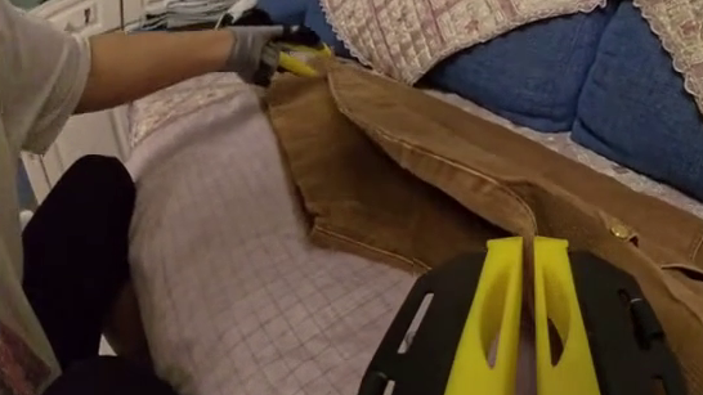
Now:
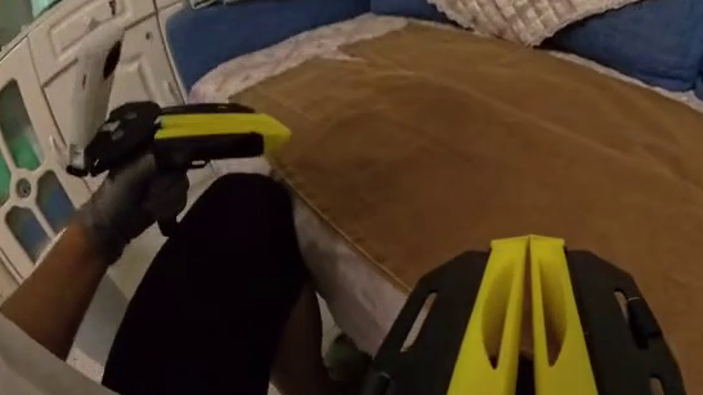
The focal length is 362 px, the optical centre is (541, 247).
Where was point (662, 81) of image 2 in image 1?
[529, 121]
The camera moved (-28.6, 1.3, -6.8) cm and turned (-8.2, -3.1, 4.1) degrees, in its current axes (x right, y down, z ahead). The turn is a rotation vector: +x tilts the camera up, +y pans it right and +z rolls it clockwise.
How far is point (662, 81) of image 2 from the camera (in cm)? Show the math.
Same point in image 1: (529, 121)
Lens distortion: too large to triangulate
Estimated depth ≈ 76.2 cm
